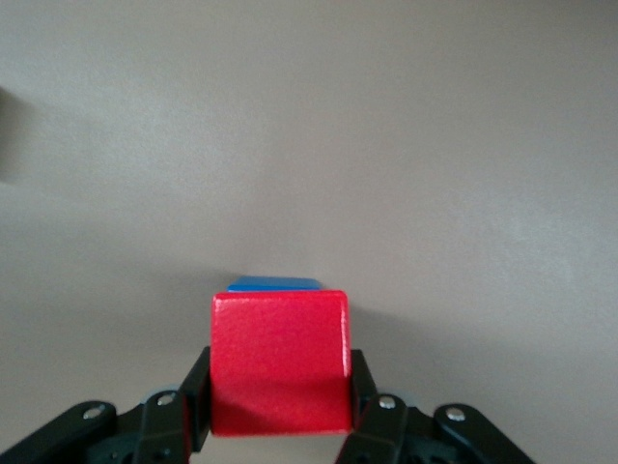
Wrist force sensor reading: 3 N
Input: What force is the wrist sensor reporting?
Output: 3 N
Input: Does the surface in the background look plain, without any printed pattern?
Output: Yes, it looks plain.
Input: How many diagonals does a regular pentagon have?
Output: Five diagonals
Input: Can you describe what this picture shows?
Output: A black gripper holds a red block above a plain grey surface, with part of something blue visible just behind the block.
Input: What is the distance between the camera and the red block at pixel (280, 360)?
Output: About 141 millimeters
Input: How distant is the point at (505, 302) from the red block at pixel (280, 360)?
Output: About 172 millimeters
